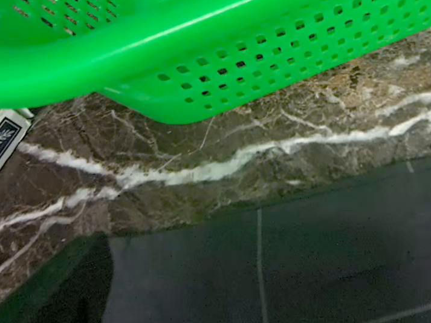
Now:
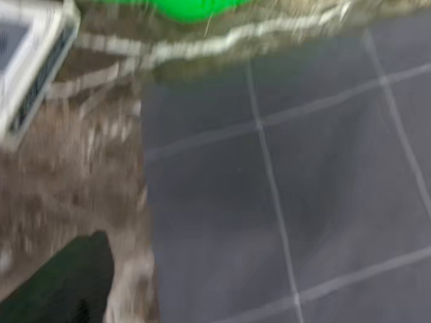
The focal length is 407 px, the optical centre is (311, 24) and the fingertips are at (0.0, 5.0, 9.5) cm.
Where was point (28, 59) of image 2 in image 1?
out of view
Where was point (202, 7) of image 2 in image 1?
[191, 106]
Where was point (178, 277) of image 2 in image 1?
out of view
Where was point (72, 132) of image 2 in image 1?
out of view
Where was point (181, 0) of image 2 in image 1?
[150, 94]
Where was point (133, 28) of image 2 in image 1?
[100, 134]
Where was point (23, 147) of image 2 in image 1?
out of view
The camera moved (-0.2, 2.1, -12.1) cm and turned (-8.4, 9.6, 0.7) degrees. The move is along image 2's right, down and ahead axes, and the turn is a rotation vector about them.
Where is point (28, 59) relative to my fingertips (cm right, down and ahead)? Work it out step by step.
Same point in image 1: out of view, so can't triangulate
Depth by eye: about 27.8 cm
Right of the camera: about -19.3 cm
Down from the camera: about 2.2 cm
From the fingertips = (right, down, depth) - fingertips = (-19.3, 2.2, 27.8) - (0.0, 5.0, 9.5) = (-19.3, -2.8, 18.3) cm
Between the fingers? no
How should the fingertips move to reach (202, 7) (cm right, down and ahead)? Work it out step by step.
Same point in image 1: (191, 106)
Lens distortion: small
Corrected for the turn = (191, 106) rotated by (8.4, -9.6, -0.7) degrees = (116, 50)
Parallax in x = 116 - 202 = -86 px
Pixels from centre = 116 - 311 = -195 px
Depth = (focal length * move right - pixels from centre * move ahead) / parallax = (407 * (-0.2) - (-195) * (-12.1)) / (-86) = (-81.4 - 2359.5) / (-86) = -2440.9 / (-86) = 28.4 cm
Right of the camera = (x - centre x) * depth / focal length = (202 - 311) * 28.4 / 407 = -7.6 cm
Down from the camera = (y - centre y) * depth / focal length = (7 - 24) * 28.4 / 407 = -1.2 cm
From the fingertips = (right, down, depth) - fingertips = (-7.6, -1.2, 28.4) - (0.0, 5.0, 9.5) = (-7.6, -6.2, 18.9) cm
Between the fingers? no
